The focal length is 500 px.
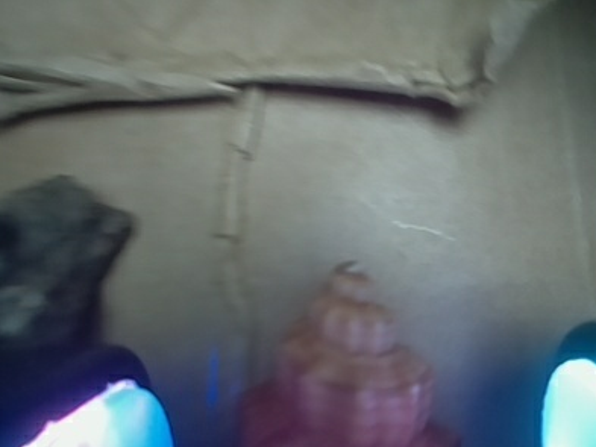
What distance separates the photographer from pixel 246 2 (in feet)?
0.309

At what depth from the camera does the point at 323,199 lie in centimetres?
9.1

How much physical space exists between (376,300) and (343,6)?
0.054 m

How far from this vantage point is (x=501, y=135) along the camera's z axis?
0.087 m

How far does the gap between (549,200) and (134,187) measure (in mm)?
76

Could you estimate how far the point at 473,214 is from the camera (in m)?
0.087

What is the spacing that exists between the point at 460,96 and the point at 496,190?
19 mm

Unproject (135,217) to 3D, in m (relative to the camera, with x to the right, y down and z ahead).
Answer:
(-0.030, -0.001, 0.095)

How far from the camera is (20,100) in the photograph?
93mm

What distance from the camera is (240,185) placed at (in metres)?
0.093

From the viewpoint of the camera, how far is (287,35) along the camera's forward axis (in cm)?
9.2

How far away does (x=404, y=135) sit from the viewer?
89 millimetres

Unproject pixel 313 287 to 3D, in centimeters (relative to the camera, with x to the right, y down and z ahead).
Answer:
(0.3, 1.1, 9.0)

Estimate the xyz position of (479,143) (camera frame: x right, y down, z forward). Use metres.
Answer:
(0.032, -0.014, 0.087)

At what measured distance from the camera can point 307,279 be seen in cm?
9.0

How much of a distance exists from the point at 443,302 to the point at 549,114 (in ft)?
0.127

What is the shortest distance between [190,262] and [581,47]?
0.267ft

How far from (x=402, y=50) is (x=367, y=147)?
0.060 ft
